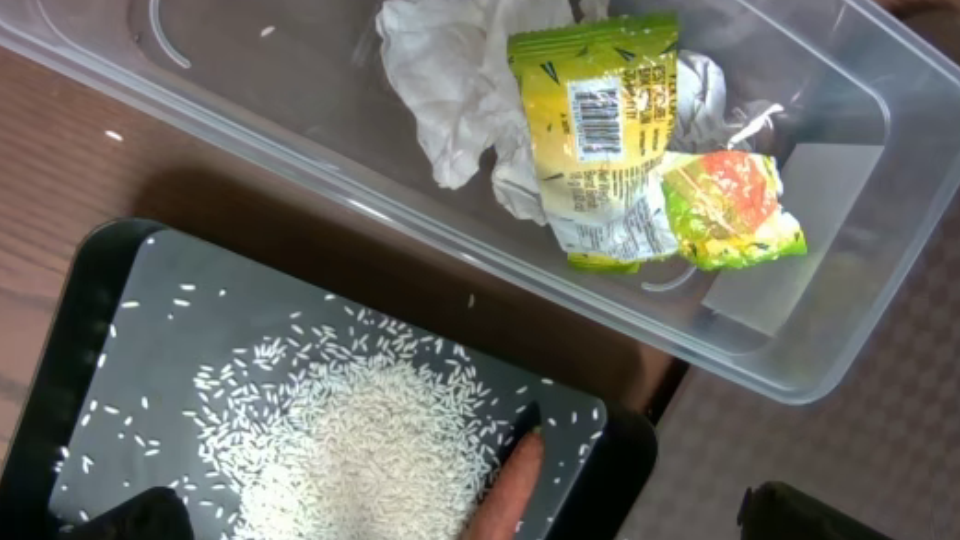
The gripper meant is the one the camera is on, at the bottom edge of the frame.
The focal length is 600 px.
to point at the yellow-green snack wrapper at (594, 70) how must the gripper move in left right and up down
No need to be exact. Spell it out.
right two inches and up two inches
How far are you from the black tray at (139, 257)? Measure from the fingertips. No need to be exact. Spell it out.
nine inches
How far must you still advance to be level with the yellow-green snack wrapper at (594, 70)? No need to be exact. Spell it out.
six inches
